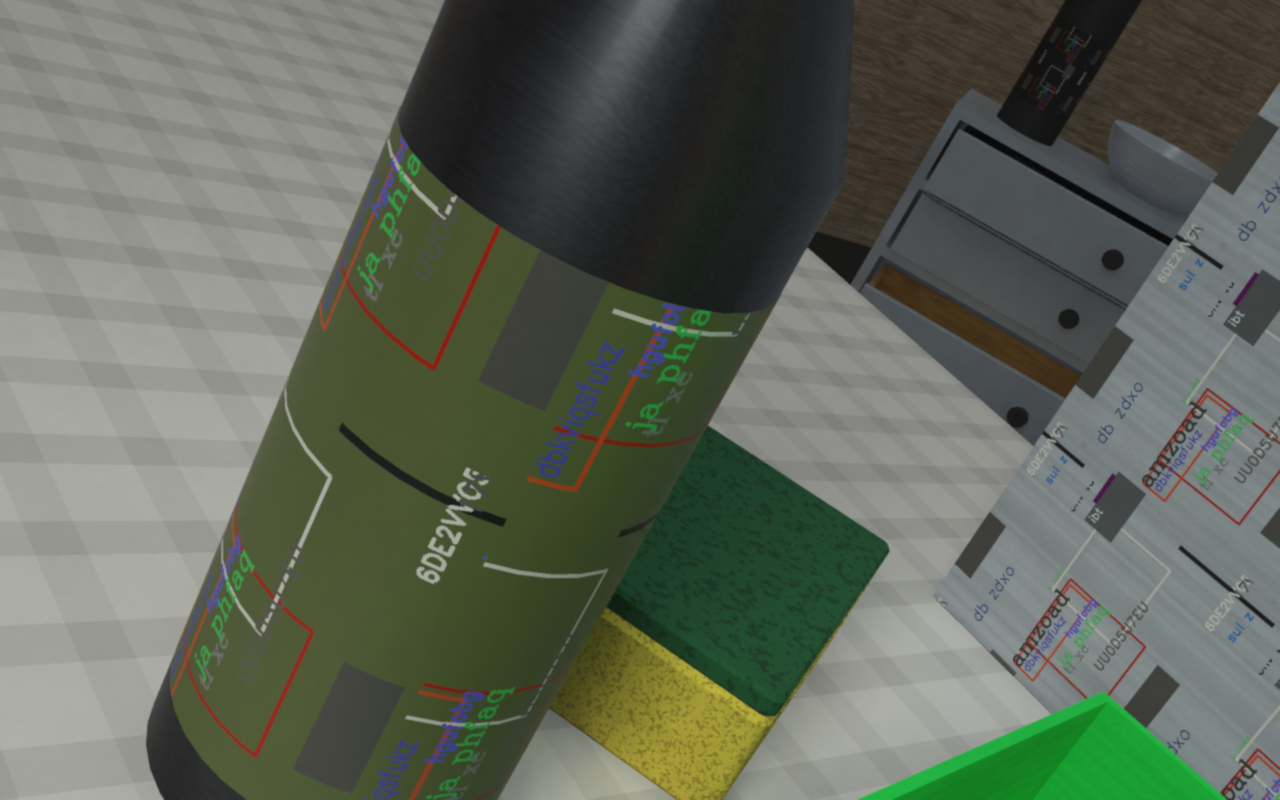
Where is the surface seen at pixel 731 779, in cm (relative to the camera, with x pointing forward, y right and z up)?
(32.9, 2.0, -8.4)

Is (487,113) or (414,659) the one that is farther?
(414,659)

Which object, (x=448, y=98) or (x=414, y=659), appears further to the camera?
(x=414, y=659)

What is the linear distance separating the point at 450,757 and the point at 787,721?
14.6 centimetres

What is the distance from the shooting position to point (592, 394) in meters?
0.223

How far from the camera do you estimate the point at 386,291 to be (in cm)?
22.6

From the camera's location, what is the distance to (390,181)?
8.96 inches

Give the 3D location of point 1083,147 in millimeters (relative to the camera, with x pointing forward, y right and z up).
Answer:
(3483, 1033, 588)

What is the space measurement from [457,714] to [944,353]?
5.771 feet

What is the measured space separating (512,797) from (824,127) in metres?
0.164

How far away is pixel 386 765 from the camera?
9.99 inches

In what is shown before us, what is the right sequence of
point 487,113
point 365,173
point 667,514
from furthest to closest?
point 365,173 > point 667,514 > point 487,113

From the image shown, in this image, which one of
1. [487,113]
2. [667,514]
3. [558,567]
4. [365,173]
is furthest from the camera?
[365,173]

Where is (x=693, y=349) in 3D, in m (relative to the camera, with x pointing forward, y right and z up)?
(0.226, 0.008, 0.008)

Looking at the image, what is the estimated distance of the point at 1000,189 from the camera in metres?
1.965

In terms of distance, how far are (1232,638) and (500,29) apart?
0.975 feet

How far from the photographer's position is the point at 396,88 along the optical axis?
673 millimetres

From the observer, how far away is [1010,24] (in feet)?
10.463

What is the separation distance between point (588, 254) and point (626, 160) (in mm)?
15

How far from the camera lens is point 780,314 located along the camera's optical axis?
2.128ft

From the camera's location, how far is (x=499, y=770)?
0.890 ft

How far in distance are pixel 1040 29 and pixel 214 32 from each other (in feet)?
9.439
